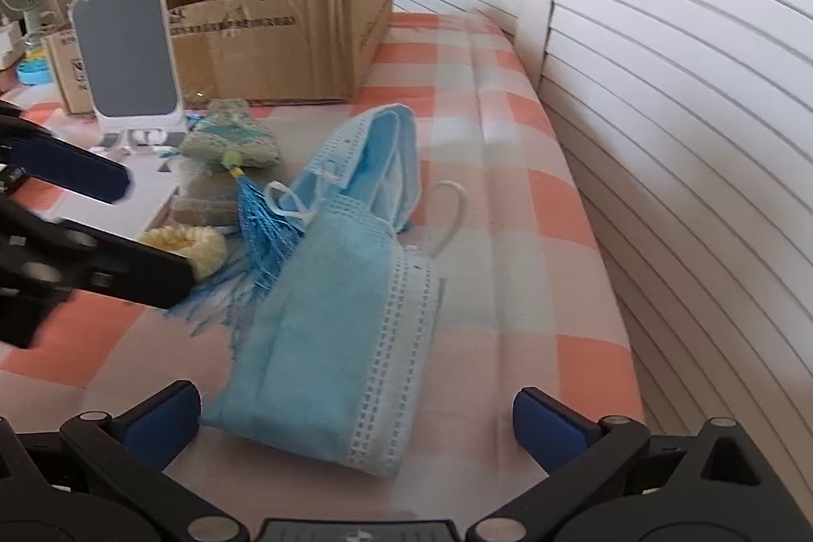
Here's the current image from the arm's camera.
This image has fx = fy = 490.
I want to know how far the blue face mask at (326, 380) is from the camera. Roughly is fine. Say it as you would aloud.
thirteen centimetres
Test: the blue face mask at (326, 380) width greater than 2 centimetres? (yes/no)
yes
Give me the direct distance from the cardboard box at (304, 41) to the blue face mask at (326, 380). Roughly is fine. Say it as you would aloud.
twenty-four centimetres
